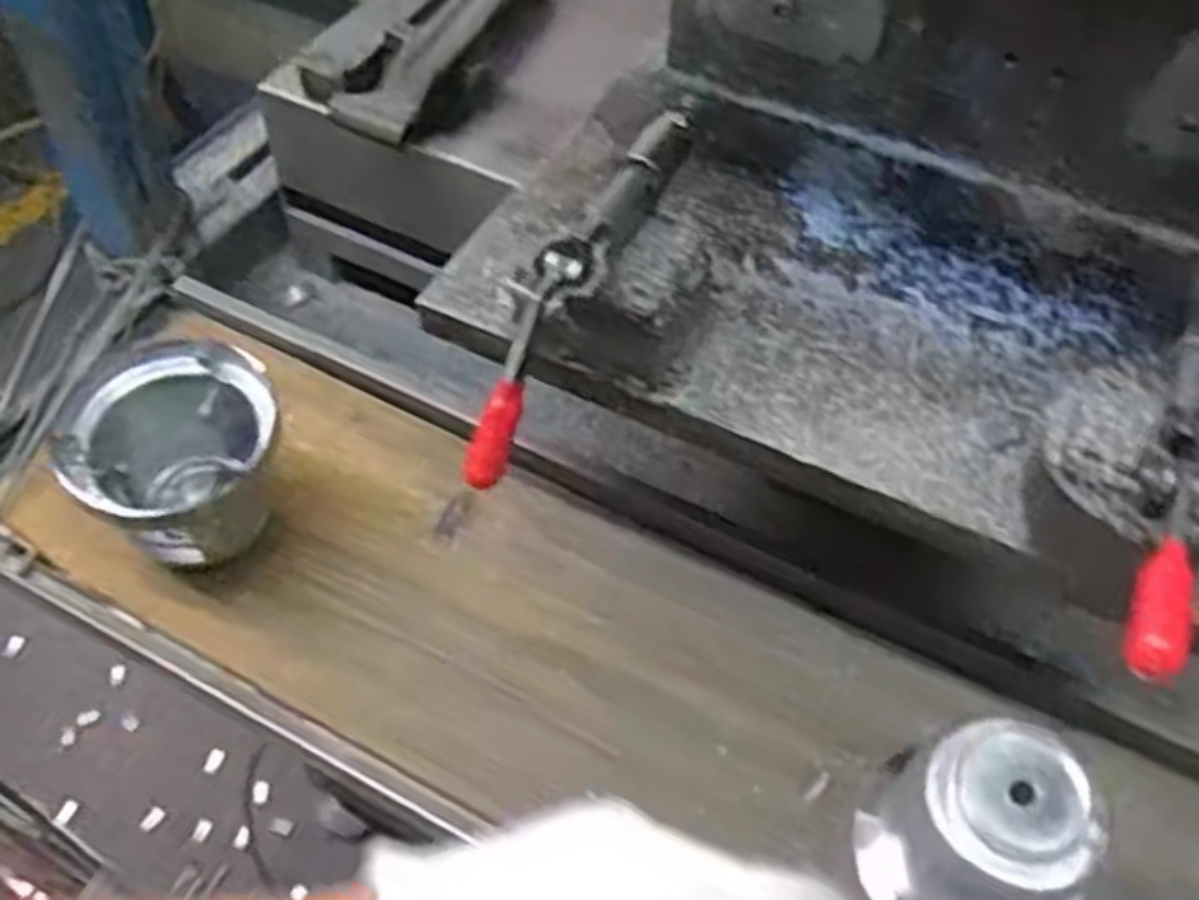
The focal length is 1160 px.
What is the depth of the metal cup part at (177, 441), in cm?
53.7
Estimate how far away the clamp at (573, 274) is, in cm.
41.9
